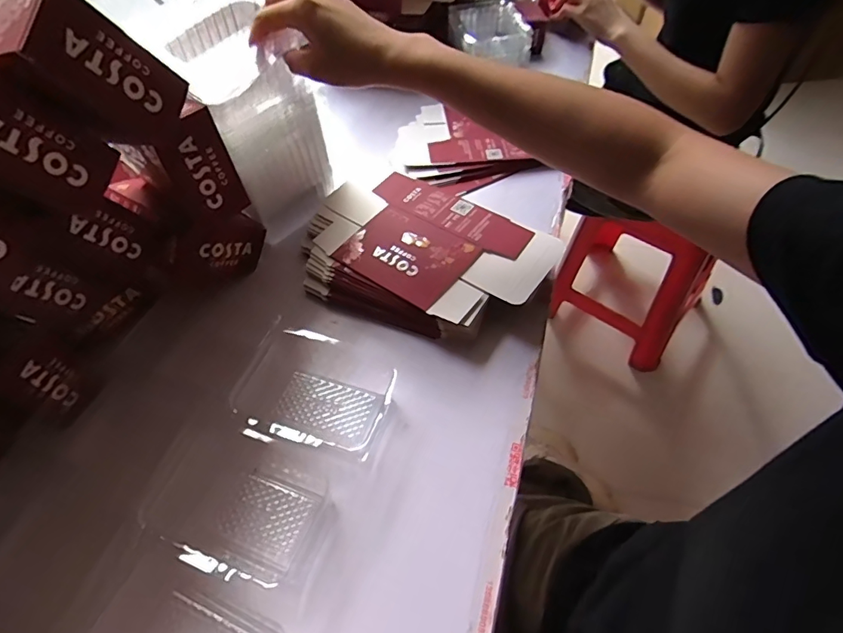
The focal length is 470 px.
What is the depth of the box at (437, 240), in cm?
46.4
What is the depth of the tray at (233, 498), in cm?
35.5
